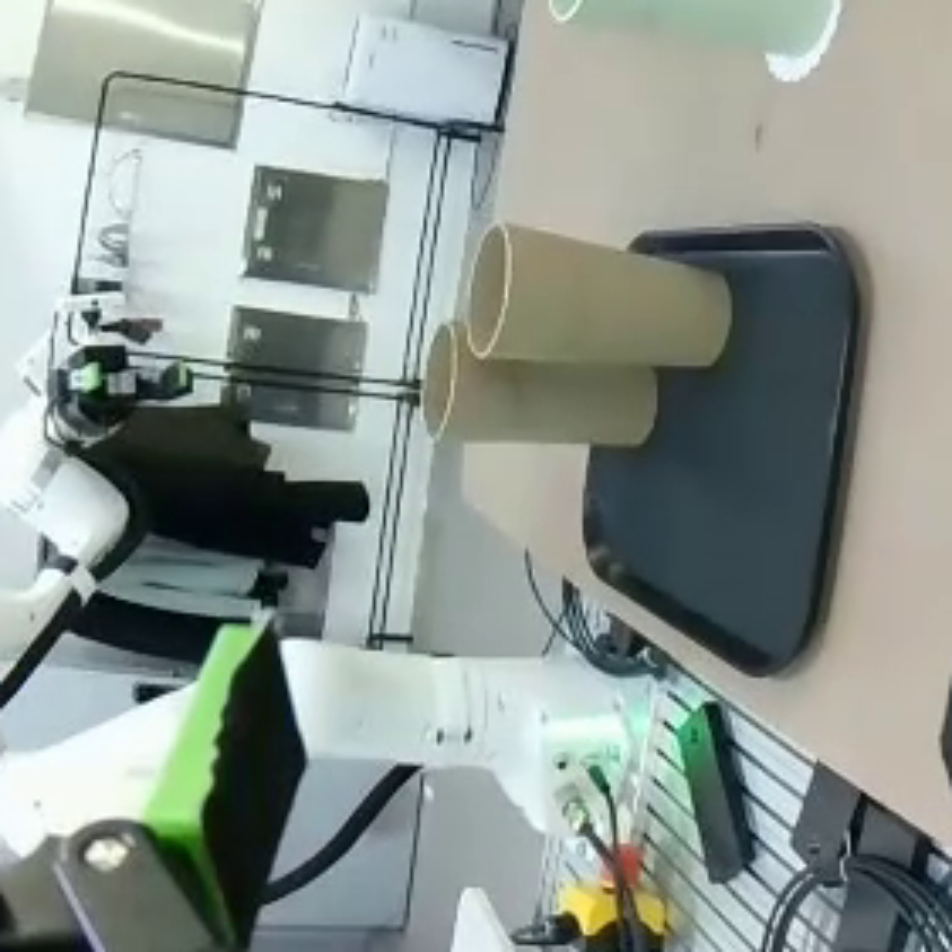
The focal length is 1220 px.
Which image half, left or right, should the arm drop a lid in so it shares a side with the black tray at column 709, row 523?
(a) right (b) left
(a)
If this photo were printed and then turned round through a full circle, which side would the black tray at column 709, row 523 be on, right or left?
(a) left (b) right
(b)
